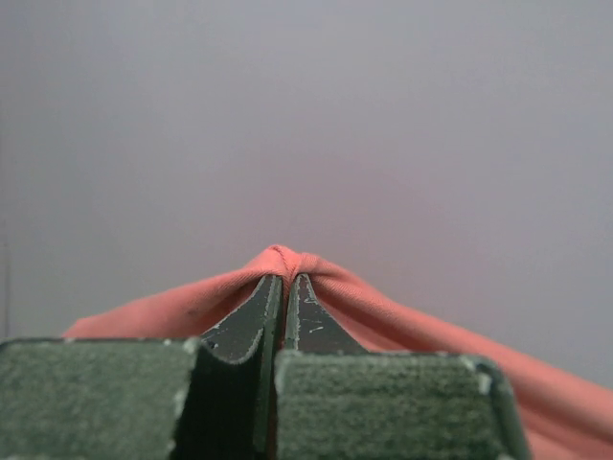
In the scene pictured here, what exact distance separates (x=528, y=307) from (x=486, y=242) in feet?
0.423

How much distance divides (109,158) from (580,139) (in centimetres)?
58.0

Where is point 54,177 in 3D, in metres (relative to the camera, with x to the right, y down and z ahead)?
(-0.346, -0.075, 0.511)

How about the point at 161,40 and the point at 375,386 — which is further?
the point at 161,40

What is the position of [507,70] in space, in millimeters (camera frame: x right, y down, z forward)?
(224, -180, 412)

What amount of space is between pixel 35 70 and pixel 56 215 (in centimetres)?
19.9

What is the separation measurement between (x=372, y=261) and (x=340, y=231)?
6.8 centimetres

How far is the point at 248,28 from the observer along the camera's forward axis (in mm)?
413

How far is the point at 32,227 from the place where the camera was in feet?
1.818

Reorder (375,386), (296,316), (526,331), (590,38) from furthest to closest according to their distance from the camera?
1. (526,331)
2. (590,38)
3. (296,316)
4. (375,386)

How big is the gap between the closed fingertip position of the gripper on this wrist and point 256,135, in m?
0.355

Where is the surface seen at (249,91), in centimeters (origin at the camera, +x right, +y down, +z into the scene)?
(-6.6, -16.8, 44.6)

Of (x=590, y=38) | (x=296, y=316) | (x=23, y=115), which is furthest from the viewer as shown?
(x=23, y=115)

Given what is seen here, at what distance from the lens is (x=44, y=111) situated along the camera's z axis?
467 millimetres

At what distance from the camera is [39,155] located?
496 mm

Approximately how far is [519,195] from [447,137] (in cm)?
12.1

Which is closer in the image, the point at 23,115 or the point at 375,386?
the point at 375,386

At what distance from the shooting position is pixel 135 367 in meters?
0.032

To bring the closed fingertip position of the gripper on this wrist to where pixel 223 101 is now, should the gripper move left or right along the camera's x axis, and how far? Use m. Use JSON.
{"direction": "left", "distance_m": 0.093}

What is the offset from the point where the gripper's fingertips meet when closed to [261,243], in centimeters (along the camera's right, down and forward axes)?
(-5.7, -0.1, 39.9)

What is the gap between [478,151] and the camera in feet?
1.522

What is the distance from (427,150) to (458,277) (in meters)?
0.190

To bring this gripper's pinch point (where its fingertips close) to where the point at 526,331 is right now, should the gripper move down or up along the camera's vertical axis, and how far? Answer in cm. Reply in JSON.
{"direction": "down", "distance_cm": 13.3}

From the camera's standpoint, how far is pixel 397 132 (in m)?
0.463

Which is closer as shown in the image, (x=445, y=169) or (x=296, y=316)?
(x=296, y=316)

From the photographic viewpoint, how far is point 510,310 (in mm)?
548

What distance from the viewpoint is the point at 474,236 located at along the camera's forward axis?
1.665 ft
